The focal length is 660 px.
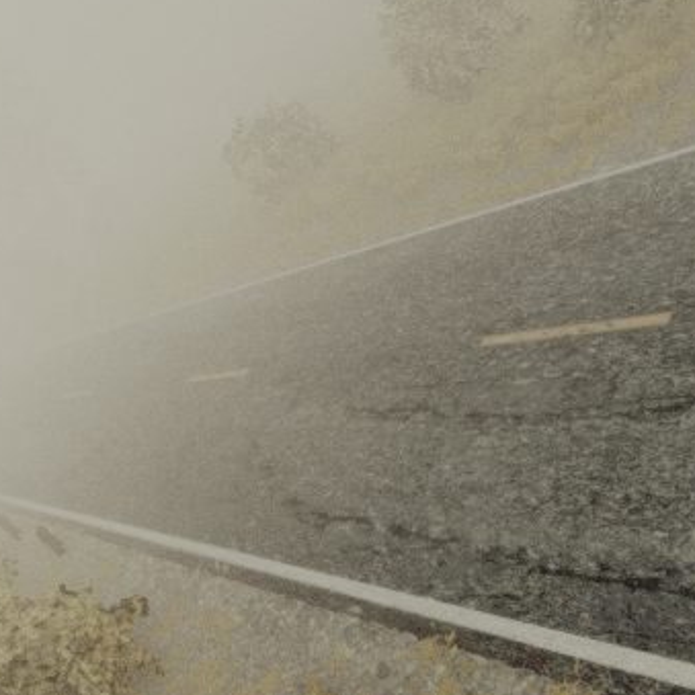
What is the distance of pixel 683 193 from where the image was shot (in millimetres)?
9186

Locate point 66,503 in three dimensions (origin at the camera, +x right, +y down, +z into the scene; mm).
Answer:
(-6112, 3370, 13426)

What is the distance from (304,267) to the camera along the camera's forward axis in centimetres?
1547

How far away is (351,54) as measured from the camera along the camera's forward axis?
32.9 m

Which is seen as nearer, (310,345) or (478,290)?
(478,290)

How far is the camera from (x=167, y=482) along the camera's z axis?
11399mm

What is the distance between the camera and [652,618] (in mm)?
5513

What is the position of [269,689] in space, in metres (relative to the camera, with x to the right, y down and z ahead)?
(-0.89, 3.69, 7.13)

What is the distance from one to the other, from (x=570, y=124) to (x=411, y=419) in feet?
24.8

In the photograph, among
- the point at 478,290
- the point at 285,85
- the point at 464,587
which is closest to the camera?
the point at 464,587

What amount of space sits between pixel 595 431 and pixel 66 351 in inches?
846

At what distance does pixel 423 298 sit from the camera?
10915 millimetres

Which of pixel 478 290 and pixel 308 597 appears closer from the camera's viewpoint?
pixel 308 597

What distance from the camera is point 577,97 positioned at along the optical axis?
13098 millimetres

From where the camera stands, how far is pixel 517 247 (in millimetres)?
10500

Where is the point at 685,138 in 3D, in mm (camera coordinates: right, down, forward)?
(4770, -3068, 10516)

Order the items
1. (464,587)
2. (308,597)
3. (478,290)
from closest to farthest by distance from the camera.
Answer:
(464,587)
(308,597)
(478,290)

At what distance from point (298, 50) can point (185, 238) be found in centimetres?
3352

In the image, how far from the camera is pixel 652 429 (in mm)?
6685

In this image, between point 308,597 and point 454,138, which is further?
point 454,138

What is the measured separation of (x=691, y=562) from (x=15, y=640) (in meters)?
6.49
